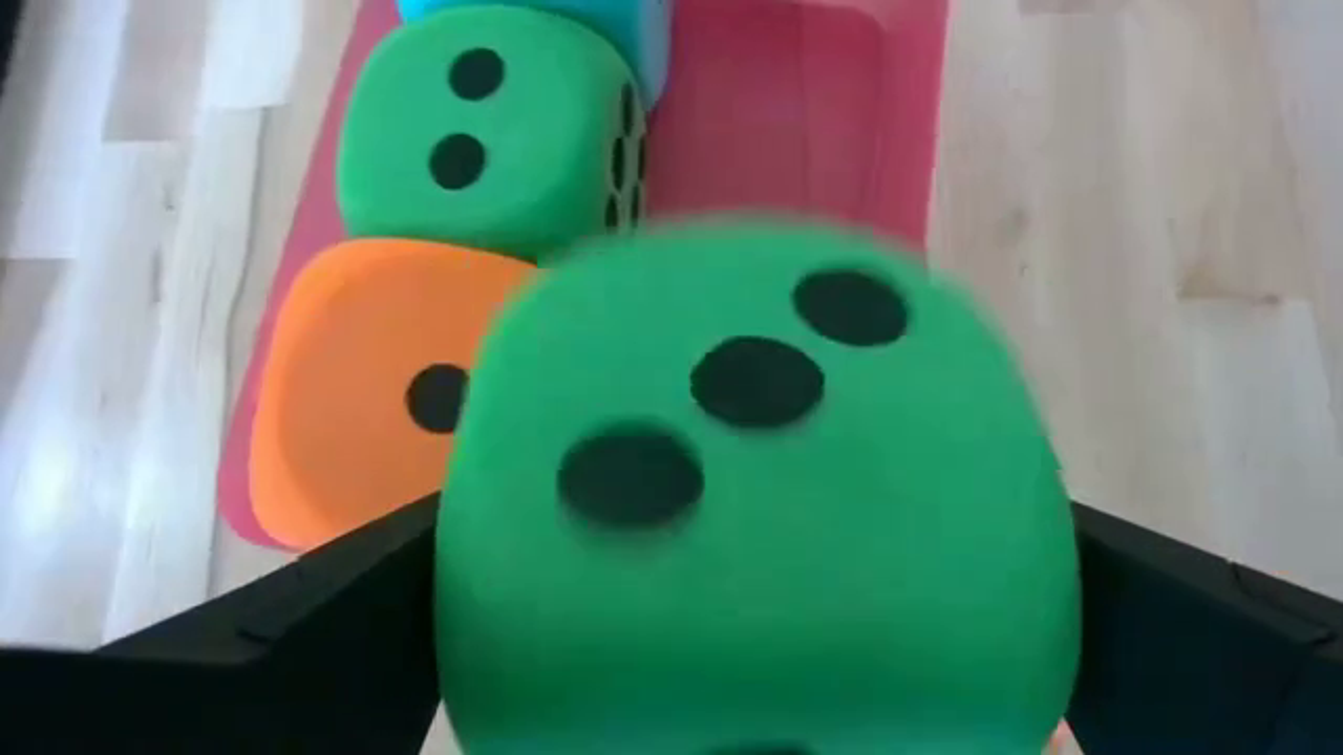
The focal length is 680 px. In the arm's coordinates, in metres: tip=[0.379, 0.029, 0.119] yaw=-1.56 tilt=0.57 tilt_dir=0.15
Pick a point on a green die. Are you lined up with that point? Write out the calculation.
Green die: pixel (758, 554)
Where the gripper would land: (739, 501)
Gap right in the picture ≈ 0.002 m
Gap up in the picture ≈ -0.007 m
Picture right, in the arm's axes = (cos(yaw), sin(yaw)) = (cos(-1.56), sin(-1.56)) = (0.011, -1.000)
Picture up, in the arm's axes = (-sin(yaw), cos(yaw)) = (1.000, 0.011)
Move = gap right * picture right + gap up * picture up = 0.002 * (0.011, -1.000) + (-0.007) * (1.000, 0.011) = (-0.007, -0.002) m
Target = tip + move = (0.379, 0.029) + (-0.007, -0.002) = (0.372, 0.027) m
Length of the move = sqrt((-0.007)^2 + (-0.002)^2) = 0.007 m
Lined up (within 0.02 m)? 0.007 < 0.02, so yes
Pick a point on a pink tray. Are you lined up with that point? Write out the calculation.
Pink tray: pixel (794, 118)
Where the gripper would land: (739, 501)
Gap right in the picture ≈ 0.025 m
Gap up in the picture ≈ 0.157 m
Picture right, in the arm's axes = (cos(yaw), sin(yaw)) = (cos(-1.56), sin(-1.56)) = (0.011, -1.000)
Picture up, in the arm's axes = (-sin(yaw), cos(yaw)) = (1.000, 0.011)
Move = gap right * picture right + gap up * picture up = 0.025 * (0.011, -1.000) + 0.157 * (1.000, 0.011) = (0.157, -0.023) m
Target = tip + move = (0.379, 0.029) + (0.157, -0.023) = (0.536, 0.006) m
Length of the move = sqrt(0.157^2 + (-0.023)^2) = 0.159 m
Lined up (within 0.02 m)? 0.159 >= 0.02, so no
